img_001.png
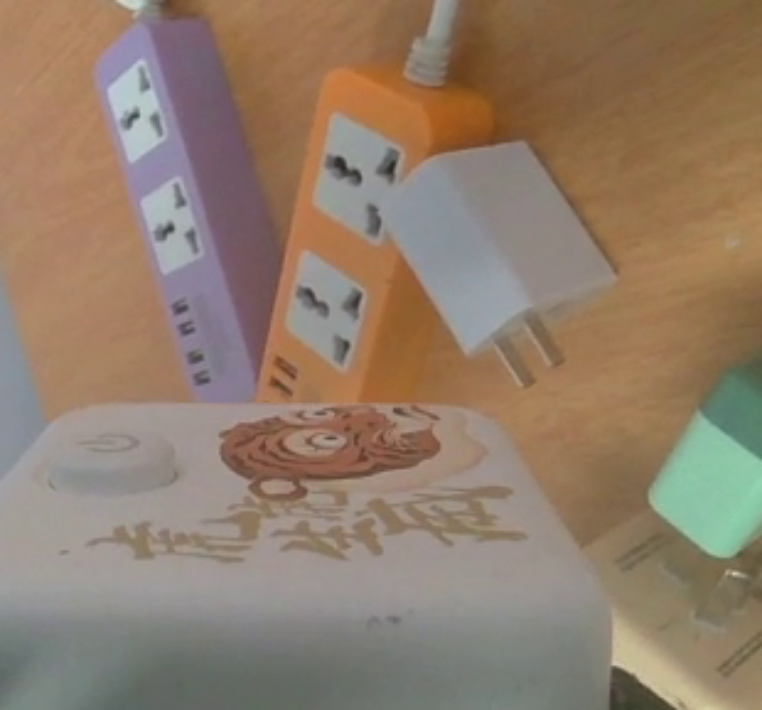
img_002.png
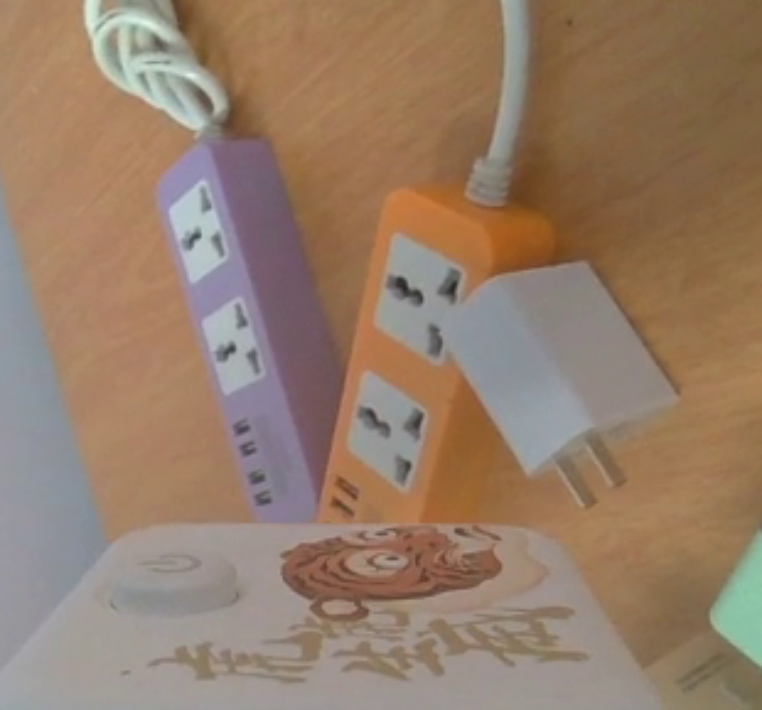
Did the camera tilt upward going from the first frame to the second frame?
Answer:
yes
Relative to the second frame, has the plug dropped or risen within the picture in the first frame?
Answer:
risen
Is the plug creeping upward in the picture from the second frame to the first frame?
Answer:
yes
